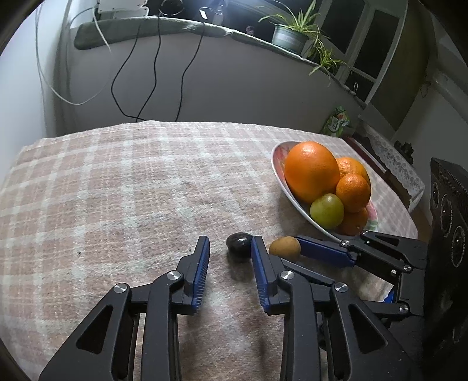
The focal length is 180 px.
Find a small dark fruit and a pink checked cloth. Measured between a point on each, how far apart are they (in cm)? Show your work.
Small dark fruit: at (239, 242), depth ~ 12.0 cm
Pink checked cloth: at (132, 190), depth ~ 15.1 cm
Offset in the image plane ~ 10.5 cm
Depth offset = 15.1 - 12.0 = 3.1 cm
Distance = sqrt(offset in the image plane**2 + depth offset**2) = sqrt(10.5**2 + 3.1**2) = 10.9 cm
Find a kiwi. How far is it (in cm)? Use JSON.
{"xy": [285, 248], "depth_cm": 13.4}
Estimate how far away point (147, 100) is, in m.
0.410
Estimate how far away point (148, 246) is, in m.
0.124
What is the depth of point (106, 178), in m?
0.150
